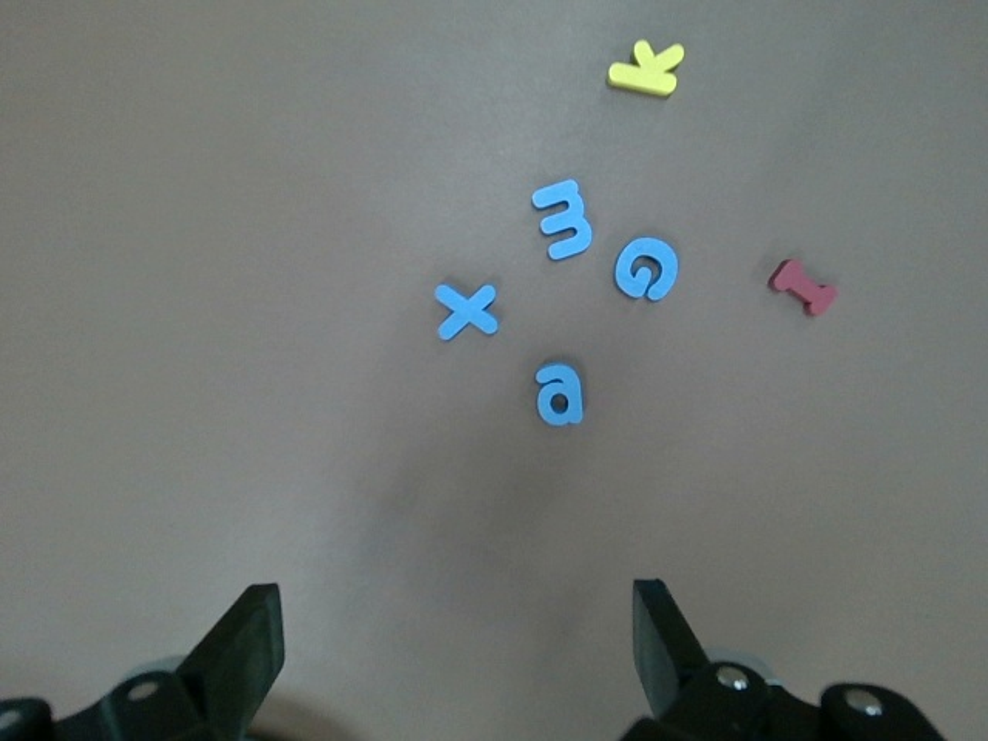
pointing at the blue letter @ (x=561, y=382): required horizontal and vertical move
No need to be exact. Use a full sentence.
Centering the claw on the blue letter @ (x=561, y=382) means moving it 5 centimetres to the right and 4 centimetres up.
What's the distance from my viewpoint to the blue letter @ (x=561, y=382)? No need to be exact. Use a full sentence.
Looking through the camera, the blue letter @ (x=561, y=382) is about 32 centimetres away.
